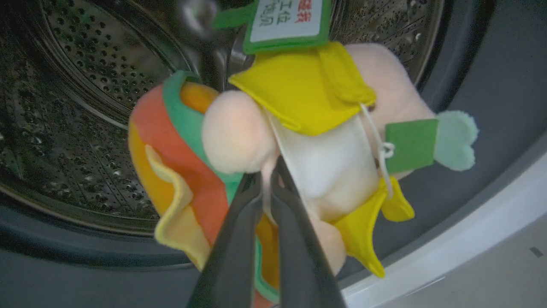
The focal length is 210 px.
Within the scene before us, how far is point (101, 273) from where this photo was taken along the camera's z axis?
149 mm

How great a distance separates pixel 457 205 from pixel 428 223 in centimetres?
2.5

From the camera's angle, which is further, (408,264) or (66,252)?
(408,264)

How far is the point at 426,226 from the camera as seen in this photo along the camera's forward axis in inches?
6.05

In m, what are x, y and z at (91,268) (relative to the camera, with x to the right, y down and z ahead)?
(-0.130, 0.088, 0.147)

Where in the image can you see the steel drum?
[76,107]

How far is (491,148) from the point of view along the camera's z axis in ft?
0.384

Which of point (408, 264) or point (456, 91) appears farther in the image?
point (408, 264)

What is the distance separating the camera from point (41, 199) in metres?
0.146

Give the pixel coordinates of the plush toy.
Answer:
[308, 128]

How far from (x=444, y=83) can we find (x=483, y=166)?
59mm

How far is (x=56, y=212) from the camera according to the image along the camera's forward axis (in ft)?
0.496

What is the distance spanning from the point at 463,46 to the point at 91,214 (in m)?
0.300

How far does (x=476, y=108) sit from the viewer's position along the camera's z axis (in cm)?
12.1

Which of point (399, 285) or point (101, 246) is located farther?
point (399, 285)

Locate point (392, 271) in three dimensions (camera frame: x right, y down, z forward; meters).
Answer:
(0.130, 0.131, 0.217)

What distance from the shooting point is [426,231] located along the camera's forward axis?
153 mm

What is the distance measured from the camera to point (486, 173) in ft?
0.400

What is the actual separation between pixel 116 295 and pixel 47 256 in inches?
2.07
